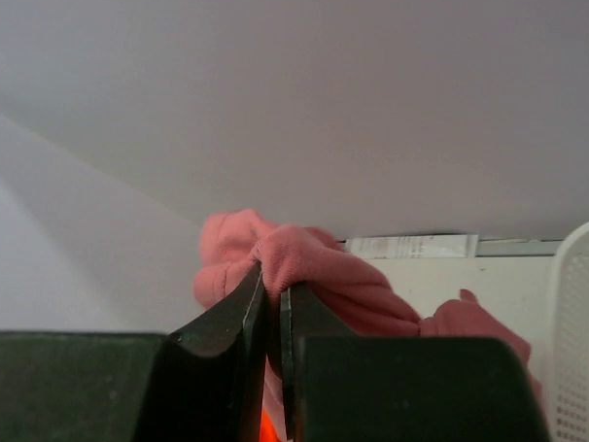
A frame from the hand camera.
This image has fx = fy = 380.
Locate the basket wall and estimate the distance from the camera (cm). column 578, row 326, 47.6 cm
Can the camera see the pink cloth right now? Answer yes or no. yes
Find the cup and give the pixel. not found
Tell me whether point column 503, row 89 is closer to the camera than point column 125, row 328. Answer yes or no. yes
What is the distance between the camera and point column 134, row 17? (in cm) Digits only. 48.2
